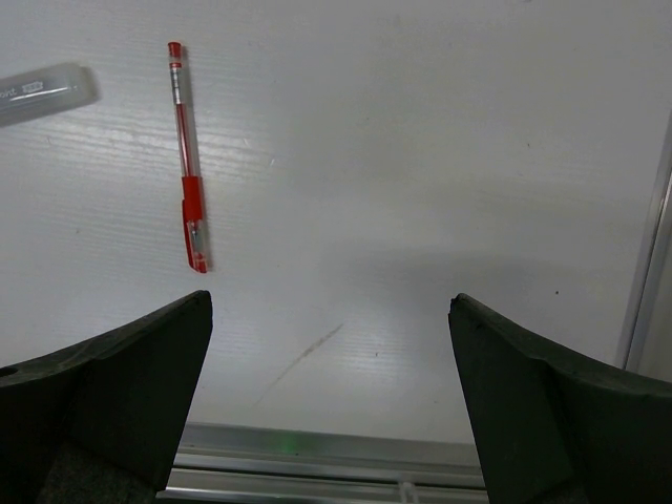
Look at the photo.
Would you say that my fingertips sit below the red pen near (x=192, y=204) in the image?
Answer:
Yes
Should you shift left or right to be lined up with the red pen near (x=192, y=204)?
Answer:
Left
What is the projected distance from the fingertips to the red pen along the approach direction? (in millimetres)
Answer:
118 millimeters
